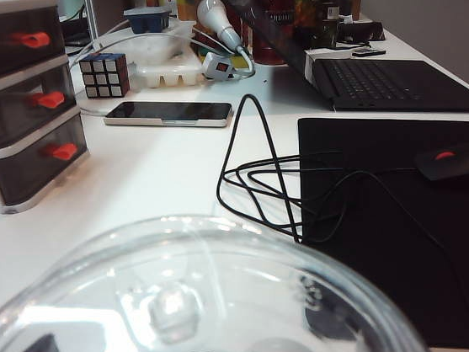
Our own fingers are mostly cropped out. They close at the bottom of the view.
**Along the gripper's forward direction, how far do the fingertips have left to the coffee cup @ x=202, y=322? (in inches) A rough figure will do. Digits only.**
3

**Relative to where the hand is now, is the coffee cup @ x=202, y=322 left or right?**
left

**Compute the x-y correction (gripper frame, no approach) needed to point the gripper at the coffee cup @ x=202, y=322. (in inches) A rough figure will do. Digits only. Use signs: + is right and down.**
-1, 3

